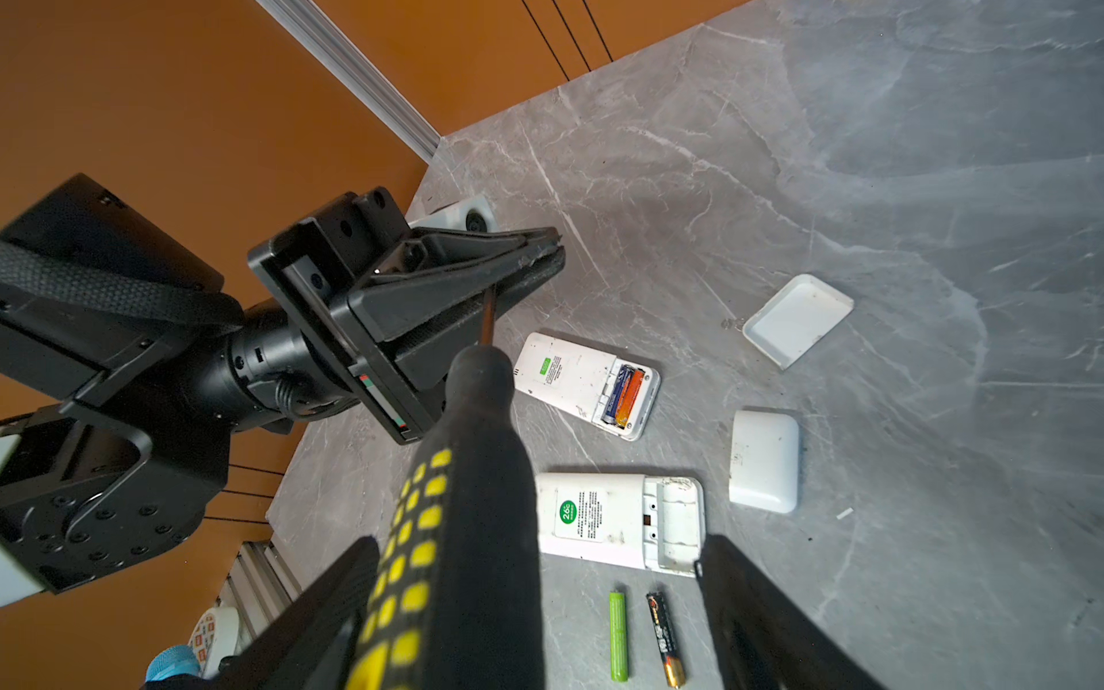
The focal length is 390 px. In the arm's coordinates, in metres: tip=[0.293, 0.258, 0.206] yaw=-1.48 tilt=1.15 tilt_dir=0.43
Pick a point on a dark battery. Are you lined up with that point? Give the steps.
Dark battery: at (657, 605)
Where the gripper would land if lowered vertically: (730, 577)
Gap right in the image: about -0.043 m
Gap up in the image: about -0.012 m
Image right, in the arm's axes = (cos(yaw), sin(yaw)) = (cos(-1.48), sin(-1.48)) = (0.091, -0.996)
Image up, in the arm's axes = (-sin(yaw), cos(yaw)) = (0.996, 0.091)
Move = gap right * image right + gap up * image up = -0.043 * (0.091, -0.996) + (-0.012) * (0.996, 0.091) = (-0.016, 0.042) m
Goal = tip + move = (0.293, 0.258) + (-0.016, 0.042) = (0.277, 0.300) m
Length of the move = sqrt((-0.016)^2 + 0.042^2) = 0.045 m
Lined up (within 0.02 m)? 0.045 >= 0.02, so no
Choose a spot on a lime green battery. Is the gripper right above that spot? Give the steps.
Lime green battery: at (618, 638)
Where the gripper would land if lowered vertically: (730, 577)
Gap right in the image: about -0.072 m
Gap up in the image: about -0.029 m
Image right, in the arm's axes = (cos(yaw), sin(yaw)) = (cos(-1.48), sin(-1.48)) = (0.091, -0.996)
Image up, in the arm's axes = (-sin(yaw), cos(yaw)) = (0.996, 0.091)
Move = gap right * image right + gap up * image up = -0.072 * (0.091, -0.996) + (-0.029) * (0.996, 0.091) = (-0.035, 0.069) m
Goal = tip + move = (0.293, 0.258) + (-0.035, 0.069) = (0.258, 0.327) m
Length of the move = sqrt((-0.035)^2 + 0.069^2) = 0.077 m
Lined up (within 0.02 m)? 0.077 >= 0.02, so no
